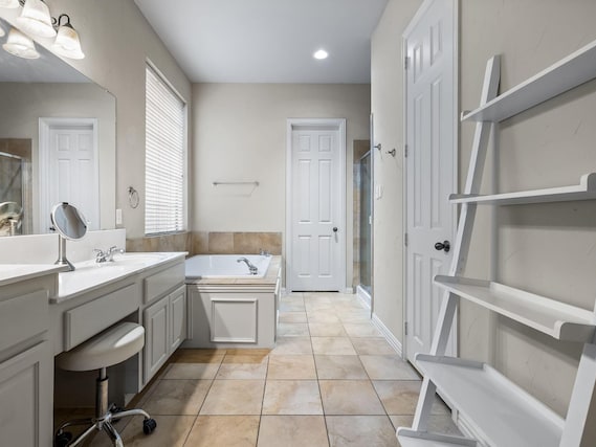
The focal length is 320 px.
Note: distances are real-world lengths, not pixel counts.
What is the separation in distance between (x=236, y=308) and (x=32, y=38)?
203cm

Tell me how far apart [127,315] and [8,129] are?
1006 millimetres

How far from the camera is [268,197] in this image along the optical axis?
4.19m

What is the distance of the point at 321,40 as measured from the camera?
3187mm

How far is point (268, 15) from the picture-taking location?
2789mm

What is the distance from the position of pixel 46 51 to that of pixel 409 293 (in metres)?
2.55

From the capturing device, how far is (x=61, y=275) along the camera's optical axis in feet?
4.77

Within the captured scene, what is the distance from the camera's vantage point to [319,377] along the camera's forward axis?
6.72ft

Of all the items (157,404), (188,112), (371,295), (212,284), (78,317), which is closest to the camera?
(78,317)

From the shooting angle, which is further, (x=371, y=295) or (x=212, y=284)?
(x=371, y=295)

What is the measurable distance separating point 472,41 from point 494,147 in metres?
0.57

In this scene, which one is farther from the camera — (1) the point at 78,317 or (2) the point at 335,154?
(2) the point at 335,154

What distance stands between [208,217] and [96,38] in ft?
7.92

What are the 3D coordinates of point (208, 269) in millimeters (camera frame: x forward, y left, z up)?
(3867, 1096, -567)

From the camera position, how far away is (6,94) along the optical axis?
1.41m

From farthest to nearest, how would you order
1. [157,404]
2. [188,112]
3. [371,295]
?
[188,112]
[371,295]
[157,404]

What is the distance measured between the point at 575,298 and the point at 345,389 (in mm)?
1346

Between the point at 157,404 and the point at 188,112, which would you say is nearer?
the point at 157,404

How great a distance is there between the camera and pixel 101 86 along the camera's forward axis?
2.06 meters

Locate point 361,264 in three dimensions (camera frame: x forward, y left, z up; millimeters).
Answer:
(4166, -840, -538)

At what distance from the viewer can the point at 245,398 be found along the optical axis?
5.92 ft

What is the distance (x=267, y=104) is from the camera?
4.18 meters

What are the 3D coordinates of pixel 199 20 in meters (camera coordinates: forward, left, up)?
(2.86, 0.90, 1.85)
